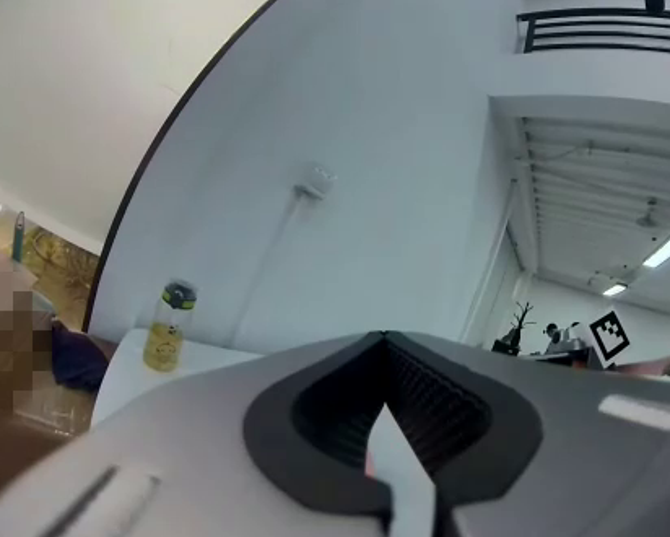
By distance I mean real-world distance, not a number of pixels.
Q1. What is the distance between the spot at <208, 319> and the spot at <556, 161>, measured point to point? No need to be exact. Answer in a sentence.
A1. The Euclidean distance from the spot at <208, 319> to the spot at <556, 161> measures 270 centimetres.

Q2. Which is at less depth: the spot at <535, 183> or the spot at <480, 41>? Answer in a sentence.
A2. Looking at the spot at <535, 183> and the spot at <480, 41>, the camera sits closer to the spot at <480, 41>.

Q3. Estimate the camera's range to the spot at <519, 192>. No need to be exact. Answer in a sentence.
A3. In camera coordinates, the spot at <519, 192> has a depth of 201 centimetres.

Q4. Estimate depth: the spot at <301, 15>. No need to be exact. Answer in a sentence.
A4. The spot at <301, 15> lies at roughly 42 centimetres from the camera.

